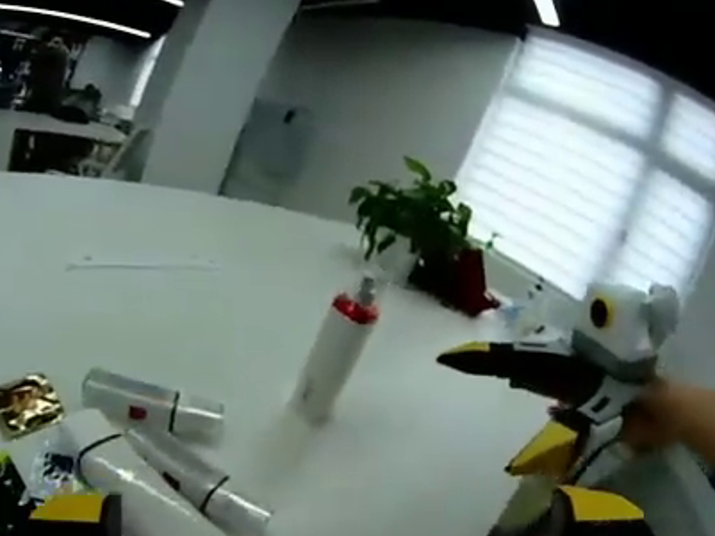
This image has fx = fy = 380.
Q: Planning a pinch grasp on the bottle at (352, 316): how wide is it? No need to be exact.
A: The bottle at (352, 316) is roughly 2 inches across.
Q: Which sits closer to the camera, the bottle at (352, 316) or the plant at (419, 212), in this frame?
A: From the camera's viewpoint, the closer of the bottle at (352, 316) and the plant at (419, 212) is the bottle.
